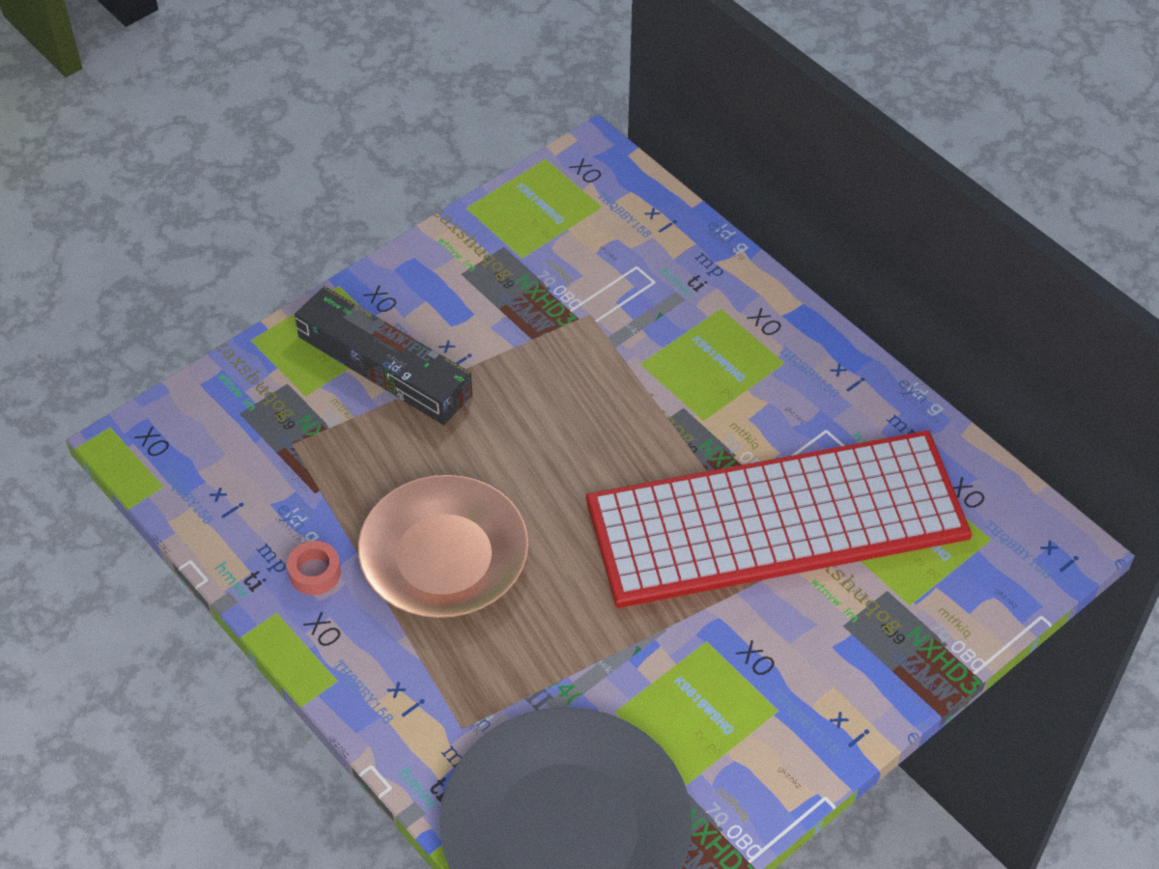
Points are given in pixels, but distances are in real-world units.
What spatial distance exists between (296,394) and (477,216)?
12.10 inches

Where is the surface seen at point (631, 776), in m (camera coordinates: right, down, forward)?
(0.047, 0.309, 1.802)

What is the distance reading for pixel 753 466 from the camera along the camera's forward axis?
2.00 metres

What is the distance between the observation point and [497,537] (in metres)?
1.96

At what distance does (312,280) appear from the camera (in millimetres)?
3284

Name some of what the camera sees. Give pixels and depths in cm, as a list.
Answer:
- plate (442, 546): 195.3 cm

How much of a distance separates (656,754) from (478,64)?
204.1 cm

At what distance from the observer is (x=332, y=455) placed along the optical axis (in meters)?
2.02

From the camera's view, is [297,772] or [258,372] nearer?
[258,372]

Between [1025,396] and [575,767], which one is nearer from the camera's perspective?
[575,767]

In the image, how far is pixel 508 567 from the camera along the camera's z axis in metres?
1.93

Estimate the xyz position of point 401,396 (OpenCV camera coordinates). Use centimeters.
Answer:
(-18.4, -3.9, 205.9)

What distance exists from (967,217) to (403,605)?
2.200 ft

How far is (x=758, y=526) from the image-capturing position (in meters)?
1.95

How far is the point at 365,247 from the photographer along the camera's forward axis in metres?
3.33

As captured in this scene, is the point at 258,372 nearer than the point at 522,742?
No

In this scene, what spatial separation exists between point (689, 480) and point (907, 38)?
1.88m

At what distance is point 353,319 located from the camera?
2076 millimetres
